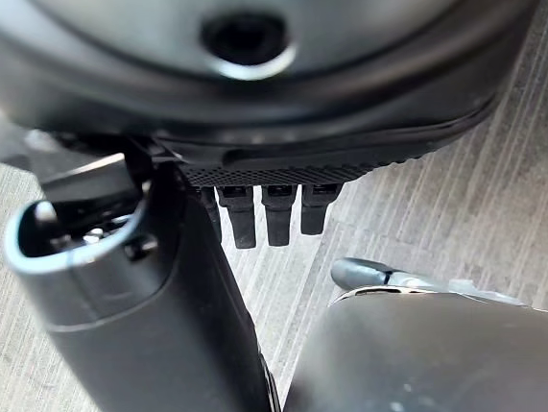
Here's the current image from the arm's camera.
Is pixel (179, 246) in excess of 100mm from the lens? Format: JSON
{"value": false}

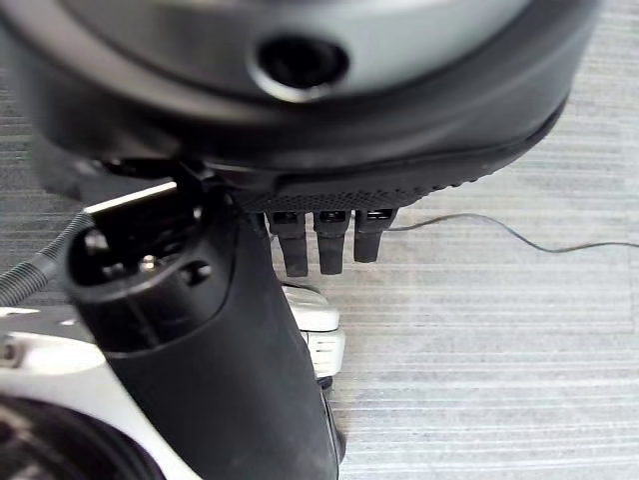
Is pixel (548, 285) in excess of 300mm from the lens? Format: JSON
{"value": true}

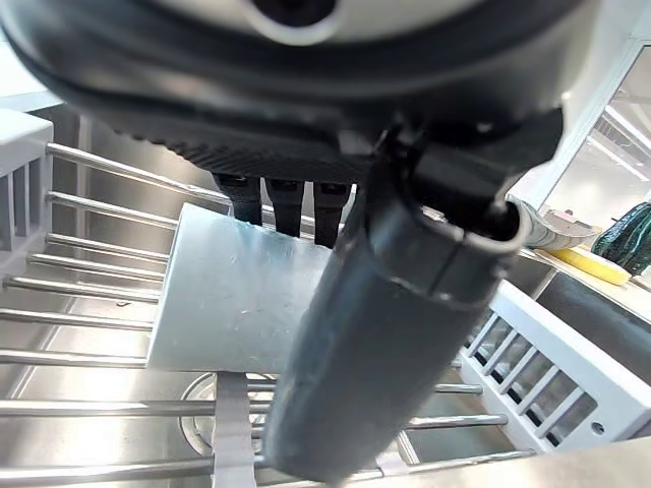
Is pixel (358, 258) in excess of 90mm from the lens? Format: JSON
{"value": false}

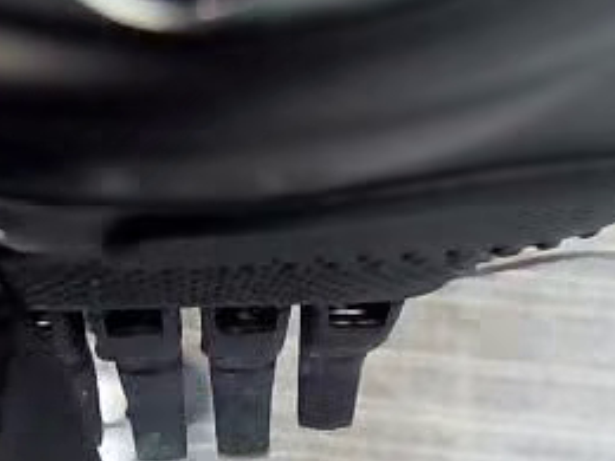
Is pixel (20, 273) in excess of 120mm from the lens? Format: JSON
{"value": false}

